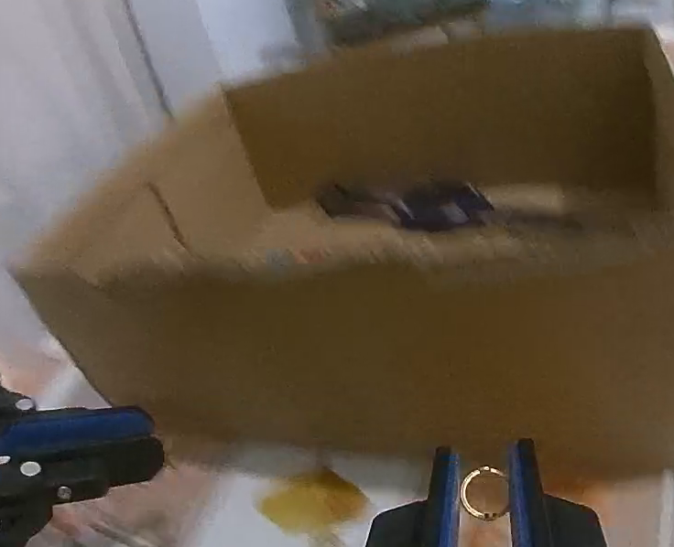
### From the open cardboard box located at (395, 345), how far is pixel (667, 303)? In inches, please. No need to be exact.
Roughly 3 in.

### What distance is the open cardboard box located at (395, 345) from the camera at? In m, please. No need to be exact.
Roughly 0.18 m from the viewpoint.

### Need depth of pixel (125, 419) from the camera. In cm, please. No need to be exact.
Looks like 18 cm.

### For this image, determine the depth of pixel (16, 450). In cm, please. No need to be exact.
Around 16 cm.

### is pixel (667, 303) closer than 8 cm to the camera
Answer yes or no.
No.

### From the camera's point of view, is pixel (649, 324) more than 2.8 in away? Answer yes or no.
Yes.

